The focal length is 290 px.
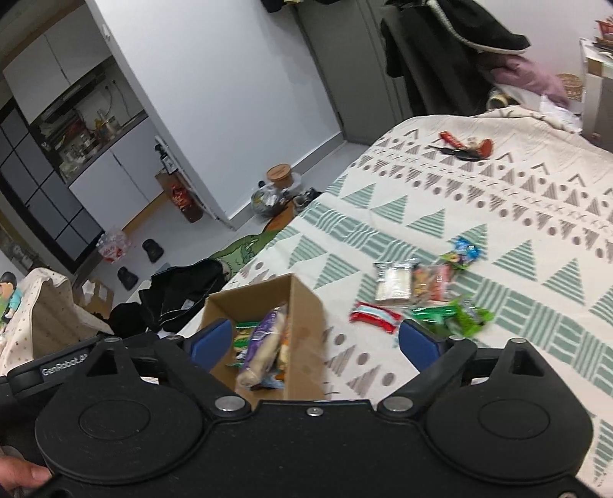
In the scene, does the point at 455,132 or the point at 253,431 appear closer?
the point at 253,431

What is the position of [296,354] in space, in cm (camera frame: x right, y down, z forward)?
(-1.9, 11.0, 29.2)

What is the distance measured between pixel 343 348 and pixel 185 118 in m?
1.242

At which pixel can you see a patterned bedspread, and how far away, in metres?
(478, 199), 0.434 metres

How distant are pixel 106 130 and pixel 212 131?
1.430 meters

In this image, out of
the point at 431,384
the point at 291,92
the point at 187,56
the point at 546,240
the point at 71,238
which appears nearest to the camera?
the point at 431,384

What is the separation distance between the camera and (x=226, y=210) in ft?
4.791

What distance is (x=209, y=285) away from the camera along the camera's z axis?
1.071 m

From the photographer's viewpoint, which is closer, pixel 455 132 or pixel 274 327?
pixel 274 327

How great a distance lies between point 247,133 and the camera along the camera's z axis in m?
1.357

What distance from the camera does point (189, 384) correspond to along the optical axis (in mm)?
61

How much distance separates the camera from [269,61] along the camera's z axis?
4.105 feet

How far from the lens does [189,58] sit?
100.4cm

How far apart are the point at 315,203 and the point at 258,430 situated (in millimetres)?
577

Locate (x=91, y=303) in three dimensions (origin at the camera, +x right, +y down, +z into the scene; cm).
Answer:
(-134.6, 31.5, 132.7)

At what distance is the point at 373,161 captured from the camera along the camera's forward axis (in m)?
0.620

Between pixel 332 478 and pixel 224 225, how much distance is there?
1.654 meters

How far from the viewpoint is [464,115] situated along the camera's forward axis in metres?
0.601
